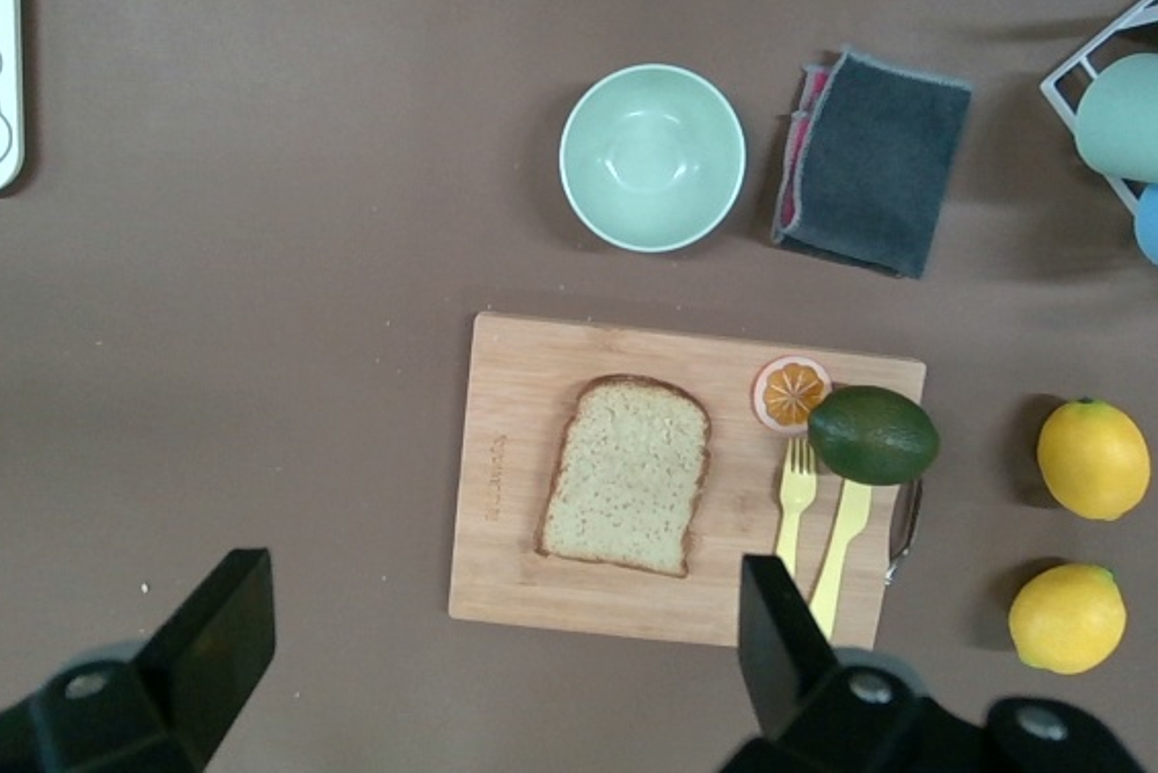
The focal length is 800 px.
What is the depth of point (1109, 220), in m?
0.567
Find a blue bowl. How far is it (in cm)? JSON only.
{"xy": [654, 136], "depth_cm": 54.7}
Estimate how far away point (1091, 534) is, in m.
0.603
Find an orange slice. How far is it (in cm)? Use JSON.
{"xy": [792, 384], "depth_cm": 57.1}
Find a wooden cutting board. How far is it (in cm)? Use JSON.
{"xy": [531, 363], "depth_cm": 57.4}
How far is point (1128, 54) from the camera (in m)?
0.548
